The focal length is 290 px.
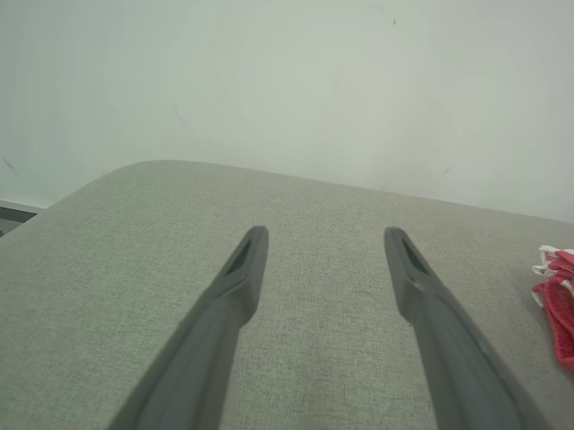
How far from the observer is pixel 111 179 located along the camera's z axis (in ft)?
1.372

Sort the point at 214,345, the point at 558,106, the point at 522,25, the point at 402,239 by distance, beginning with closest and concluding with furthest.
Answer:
the point at 214,345 → the point at 402,239 → the point at 522,25 → the point at 558,106

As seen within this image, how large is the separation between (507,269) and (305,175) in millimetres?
421

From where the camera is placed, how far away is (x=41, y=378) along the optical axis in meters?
0.183

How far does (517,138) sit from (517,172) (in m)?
0.075

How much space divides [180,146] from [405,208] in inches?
19.17

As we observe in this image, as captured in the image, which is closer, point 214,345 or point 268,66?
point 214,345

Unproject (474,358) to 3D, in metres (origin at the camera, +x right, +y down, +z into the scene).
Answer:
(0.040, 0.031, 0.058)

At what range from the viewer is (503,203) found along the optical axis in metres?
0.592

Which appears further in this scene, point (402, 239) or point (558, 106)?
point (558, 106)

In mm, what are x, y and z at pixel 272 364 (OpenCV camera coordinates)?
(-10, 99, 195)

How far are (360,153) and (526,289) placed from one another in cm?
39.2

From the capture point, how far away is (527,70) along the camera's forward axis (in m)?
0.462

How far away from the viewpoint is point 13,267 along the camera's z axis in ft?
0.861

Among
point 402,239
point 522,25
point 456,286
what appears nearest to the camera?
point 402,239

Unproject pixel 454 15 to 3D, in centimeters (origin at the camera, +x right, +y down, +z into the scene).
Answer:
(27.9, -33.6, 44.5)

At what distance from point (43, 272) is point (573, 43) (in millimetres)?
801

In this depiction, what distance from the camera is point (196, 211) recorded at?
0.341 m

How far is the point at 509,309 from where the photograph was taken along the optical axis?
0.782ft

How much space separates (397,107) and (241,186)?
342 mm

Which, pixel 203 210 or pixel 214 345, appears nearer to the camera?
pixel 214 345

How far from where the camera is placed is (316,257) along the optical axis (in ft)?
0.917

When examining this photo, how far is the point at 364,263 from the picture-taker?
0.904ft
